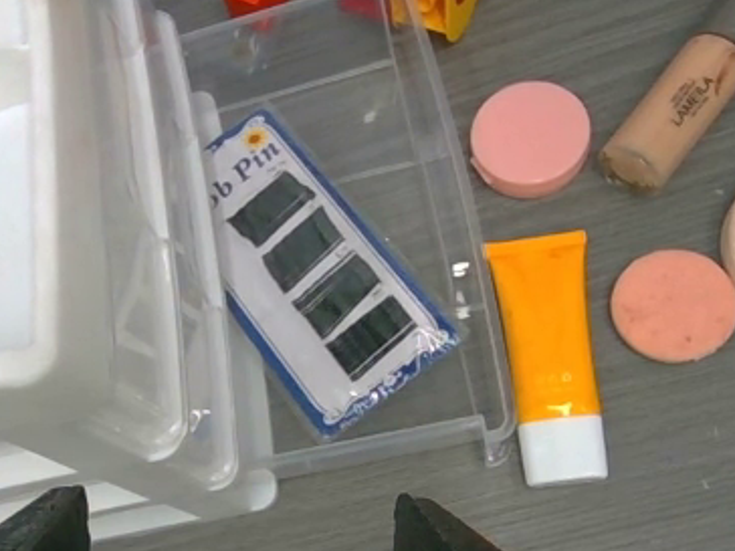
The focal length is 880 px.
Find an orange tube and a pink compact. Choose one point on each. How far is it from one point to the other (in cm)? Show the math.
Orange tube: at (548, 352), depth ≈ 38.6 cm
Pink compact: at (530, 136), depth ≈ 41.3 cm
Offset in the image plane ≈ 10.5 cm
Depth offset = 41.3 - 38.6 = 2.7 cm
Straight-line distance = sqrt(offset in the image plane^2 + depth offset^2) = sqrt(10.5^2 + 2.7^2) = 10.8 cm
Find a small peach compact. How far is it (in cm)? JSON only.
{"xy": [675, 303], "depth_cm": 38.7}
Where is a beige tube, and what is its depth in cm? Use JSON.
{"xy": [679, 99], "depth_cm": 38.5}
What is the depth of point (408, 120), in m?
0.443
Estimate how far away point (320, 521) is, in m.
0.412
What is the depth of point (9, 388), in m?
0.203
